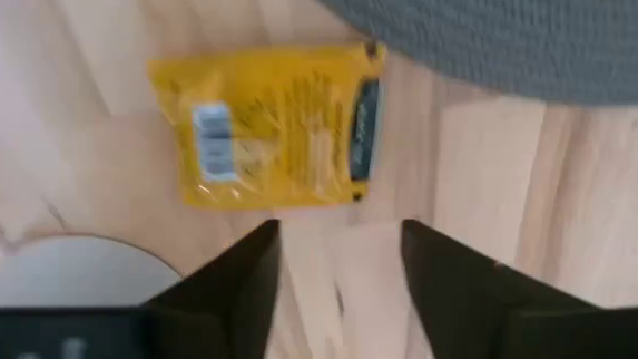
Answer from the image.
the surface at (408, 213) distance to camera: 16 centimeters
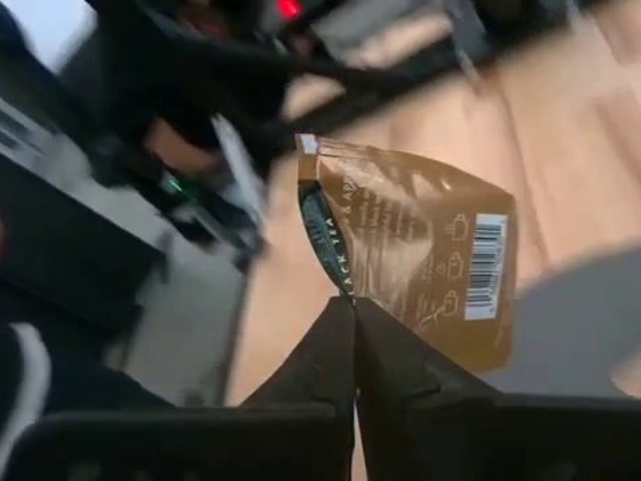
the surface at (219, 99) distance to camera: 59 centimeters
